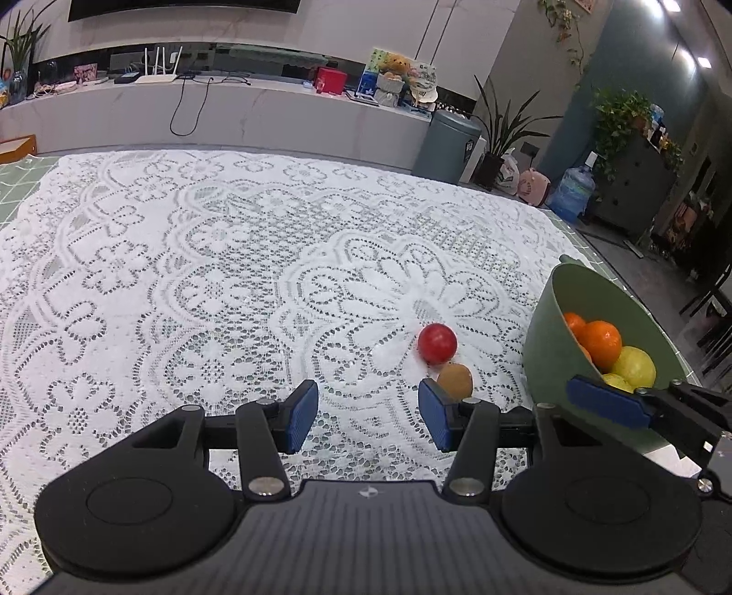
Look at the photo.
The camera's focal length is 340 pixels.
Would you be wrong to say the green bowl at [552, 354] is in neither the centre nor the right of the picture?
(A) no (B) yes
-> B
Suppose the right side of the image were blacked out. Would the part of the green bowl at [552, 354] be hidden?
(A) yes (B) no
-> A
